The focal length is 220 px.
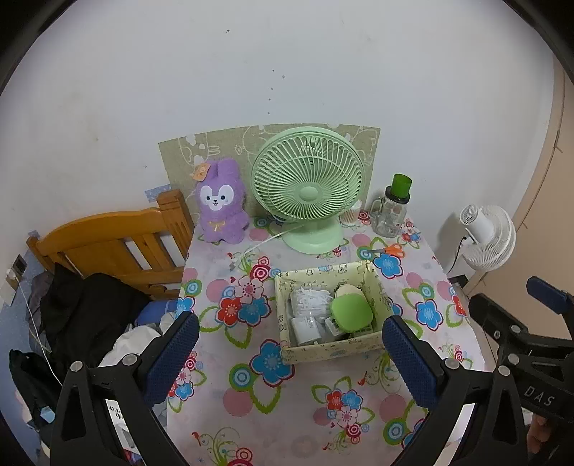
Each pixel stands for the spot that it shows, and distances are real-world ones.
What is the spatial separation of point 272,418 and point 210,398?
122 millimetres

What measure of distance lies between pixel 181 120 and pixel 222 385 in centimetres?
60.0

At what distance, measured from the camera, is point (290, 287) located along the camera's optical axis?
43.8 cm

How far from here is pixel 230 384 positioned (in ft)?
1.153

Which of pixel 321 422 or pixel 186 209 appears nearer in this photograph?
pixel 321 422

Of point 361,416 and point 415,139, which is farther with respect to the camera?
point 415,139

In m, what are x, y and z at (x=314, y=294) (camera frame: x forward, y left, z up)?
(0.430, -0.050, -0.088)

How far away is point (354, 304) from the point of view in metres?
0.402

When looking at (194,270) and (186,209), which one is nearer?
(194,270)

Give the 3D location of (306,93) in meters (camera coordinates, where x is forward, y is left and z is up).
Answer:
(0.427, -0.042, 0.376)

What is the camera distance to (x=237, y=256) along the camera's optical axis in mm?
569

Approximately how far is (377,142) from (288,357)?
58.5 cm

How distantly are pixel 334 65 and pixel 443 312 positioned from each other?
655 mm

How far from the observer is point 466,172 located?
2.046 ft

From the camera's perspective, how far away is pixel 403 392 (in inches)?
12.69

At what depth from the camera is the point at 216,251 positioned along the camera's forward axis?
1.923 feet

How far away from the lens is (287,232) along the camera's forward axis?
0.610m
